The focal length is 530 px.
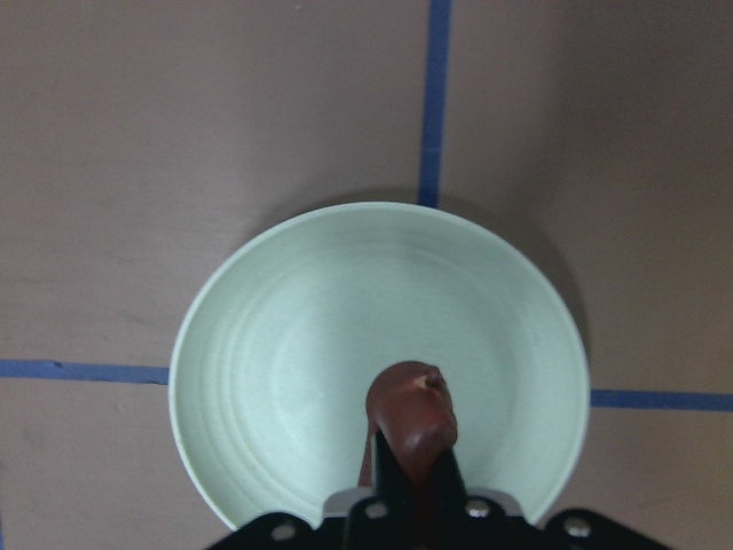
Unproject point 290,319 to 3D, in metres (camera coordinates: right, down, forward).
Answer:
(-0.041, 0.023, 0.268)

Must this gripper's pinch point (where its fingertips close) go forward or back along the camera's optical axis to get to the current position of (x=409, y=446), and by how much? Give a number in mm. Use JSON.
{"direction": "back", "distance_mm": 22}

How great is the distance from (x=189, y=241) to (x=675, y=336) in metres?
0.247

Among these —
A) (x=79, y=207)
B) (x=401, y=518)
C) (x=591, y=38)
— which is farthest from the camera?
(x=79, y=207)

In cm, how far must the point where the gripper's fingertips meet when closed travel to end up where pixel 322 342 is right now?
11.8

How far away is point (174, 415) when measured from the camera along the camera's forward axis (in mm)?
256

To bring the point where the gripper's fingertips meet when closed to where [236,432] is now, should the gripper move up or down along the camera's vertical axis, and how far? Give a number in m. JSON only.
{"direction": "down", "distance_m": 0.025}

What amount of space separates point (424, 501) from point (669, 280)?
188mm

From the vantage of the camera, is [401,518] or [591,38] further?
[591,38]

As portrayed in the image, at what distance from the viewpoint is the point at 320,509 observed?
0.289 m

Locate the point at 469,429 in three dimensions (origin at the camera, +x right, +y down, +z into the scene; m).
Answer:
(0.051, 0.082, 0.279)

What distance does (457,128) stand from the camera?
246 millimetres

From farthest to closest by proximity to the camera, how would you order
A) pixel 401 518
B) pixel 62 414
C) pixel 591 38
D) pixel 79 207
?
pixel 62 414, pixel 79 207, pixel 591 38, pixel 401 518

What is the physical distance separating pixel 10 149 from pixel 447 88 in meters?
0.213

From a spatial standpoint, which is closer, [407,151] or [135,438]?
[407,151]

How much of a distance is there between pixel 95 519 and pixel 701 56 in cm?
39.5

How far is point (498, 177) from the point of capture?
0.820 ft

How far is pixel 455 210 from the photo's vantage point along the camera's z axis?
0.835ft

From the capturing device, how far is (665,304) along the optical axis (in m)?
0.261

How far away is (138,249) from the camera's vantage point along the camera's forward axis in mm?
267

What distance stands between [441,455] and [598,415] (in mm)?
169

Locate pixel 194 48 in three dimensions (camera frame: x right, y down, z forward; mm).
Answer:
(-81, -103, 243)

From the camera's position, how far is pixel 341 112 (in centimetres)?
24.6

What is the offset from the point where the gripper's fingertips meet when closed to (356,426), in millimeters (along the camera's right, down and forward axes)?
(-20, 23, 120)

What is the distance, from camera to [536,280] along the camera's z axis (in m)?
0.236

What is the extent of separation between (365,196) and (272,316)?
0.251 ft

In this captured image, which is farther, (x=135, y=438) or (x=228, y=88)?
(x=135, y=438)
